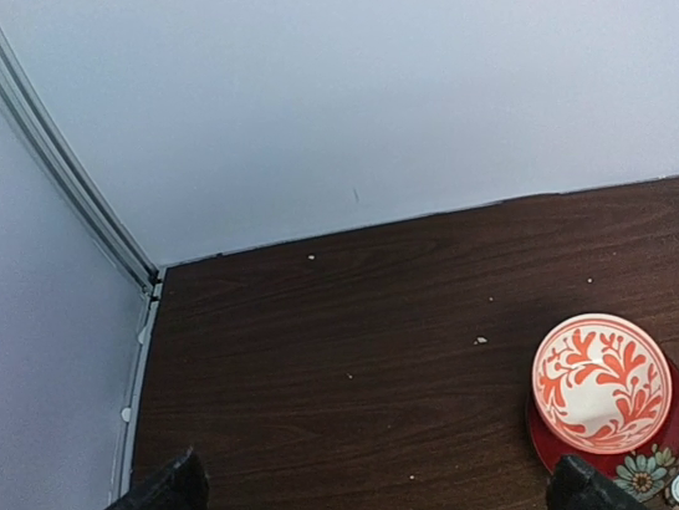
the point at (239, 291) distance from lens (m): 0.475
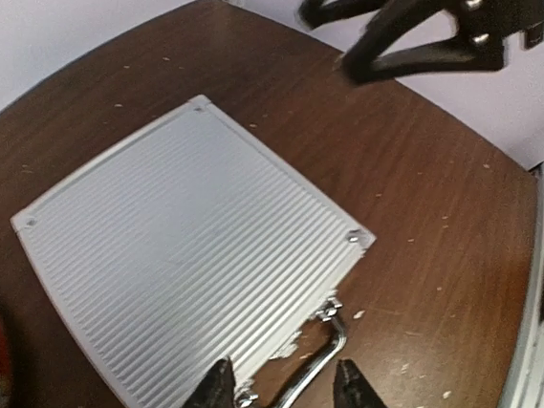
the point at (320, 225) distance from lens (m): 0.288
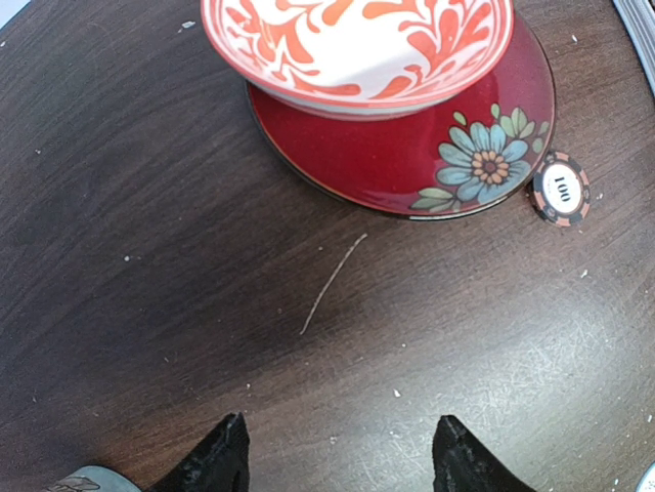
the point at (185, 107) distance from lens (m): 0.161
